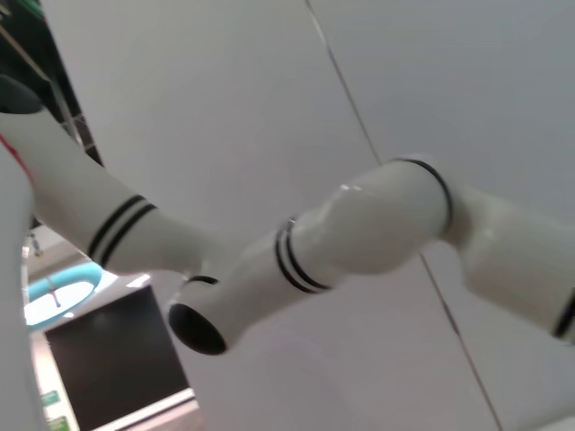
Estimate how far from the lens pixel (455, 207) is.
15.8 in

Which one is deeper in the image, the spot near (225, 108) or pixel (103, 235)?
the spot near (225, 108)

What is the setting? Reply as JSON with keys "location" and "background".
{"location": "indoors", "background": "pale grey panelled surface"}

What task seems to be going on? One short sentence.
No clear task is visible; the view just shows a white robot arm near a pale panelled surface.

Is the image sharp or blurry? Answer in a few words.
Somewhat blurry

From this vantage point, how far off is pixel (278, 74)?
31.3 in

